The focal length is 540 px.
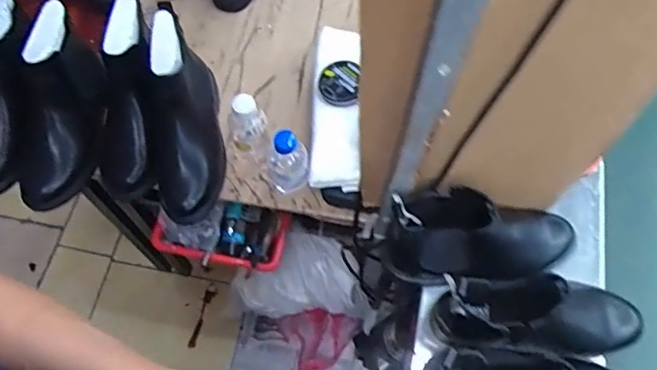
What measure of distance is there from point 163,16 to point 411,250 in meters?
0.471

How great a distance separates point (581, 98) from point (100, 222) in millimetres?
1471

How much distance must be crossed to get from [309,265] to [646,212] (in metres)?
0.557

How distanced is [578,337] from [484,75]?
1.239 ft

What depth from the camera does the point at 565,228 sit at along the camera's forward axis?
71.8cm

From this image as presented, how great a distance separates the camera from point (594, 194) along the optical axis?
2.483 feet

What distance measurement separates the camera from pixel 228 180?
839 mm

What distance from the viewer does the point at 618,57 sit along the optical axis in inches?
15.93

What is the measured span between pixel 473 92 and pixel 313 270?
2.073 feet

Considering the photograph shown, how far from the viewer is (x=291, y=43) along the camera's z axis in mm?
956

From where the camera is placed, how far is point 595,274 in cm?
72.1

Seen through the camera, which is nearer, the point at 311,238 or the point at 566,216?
the point at 566,216

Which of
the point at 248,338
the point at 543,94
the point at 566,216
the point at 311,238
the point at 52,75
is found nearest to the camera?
the point at 543,94

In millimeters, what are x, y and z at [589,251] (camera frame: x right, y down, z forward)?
(350, 90, 727)

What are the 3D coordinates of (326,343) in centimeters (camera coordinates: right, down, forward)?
(-0.5, 39.6, 135.4)

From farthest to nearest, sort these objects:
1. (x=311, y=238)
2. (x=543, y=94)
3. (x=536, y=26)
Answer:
(x=311, y=238)
(x=543, y=94)
(x=536, y=26)

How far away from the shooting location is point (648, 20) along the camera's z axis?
371 mm

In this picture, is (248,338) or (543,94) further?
(248,338)

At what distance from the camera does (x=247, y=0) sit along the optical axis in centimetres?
99.2

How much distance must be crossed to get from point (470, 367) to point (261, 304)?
0.548 metres

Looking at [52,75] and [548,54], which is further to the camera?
[52,75]

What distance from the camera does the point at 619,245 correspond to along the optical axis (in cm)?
75.3

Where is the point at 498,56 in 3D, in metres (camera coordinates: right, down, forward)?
(0.126, -0.095, 0.401)
